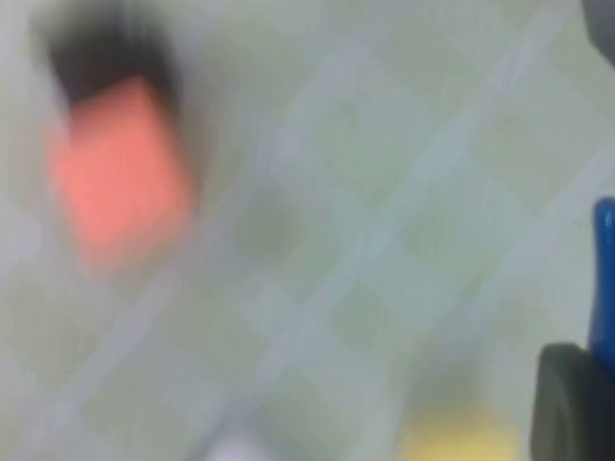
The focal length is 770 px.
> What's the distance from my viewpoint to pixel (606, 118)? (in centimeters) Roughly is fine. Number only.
30
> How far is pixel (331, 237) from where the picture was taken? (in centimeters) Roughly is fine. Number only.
29
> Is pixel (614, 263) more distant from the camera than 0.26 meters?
no
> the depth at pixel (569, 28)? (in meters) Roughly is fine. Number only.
0.30
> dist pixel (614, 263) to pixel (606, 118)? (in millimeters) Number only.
205
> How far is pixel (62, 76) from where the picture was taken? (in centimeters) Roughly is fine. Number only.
27
